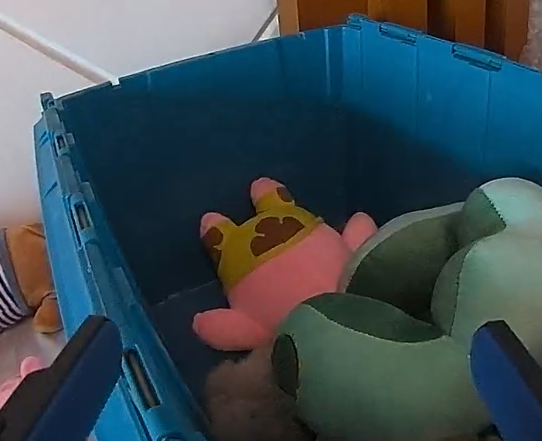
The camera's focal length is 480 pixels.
Operator: Tell me which of the blue crate at (448, 133) and the spot at pixel (230, 425) is more distant from the lens.
Robot: I think the blue crate at (448, 133).
Operator: please estimate depth for the spot at pixel (497, 131)
(Unit: inches)
Robot: Around 16.4 in.
Operator: Measure how far the yellow bib at (236, 254) and the spot at pixel (332, 353) are from each other. (Unit: inches)
Robot: I'd say 9.7 in.
Operator: Which is the more faraway one, the yellow bib at (236, 254) or the spot at pixel (103, 264)?
Robot: Looks like the yellow bib at (236, 254).
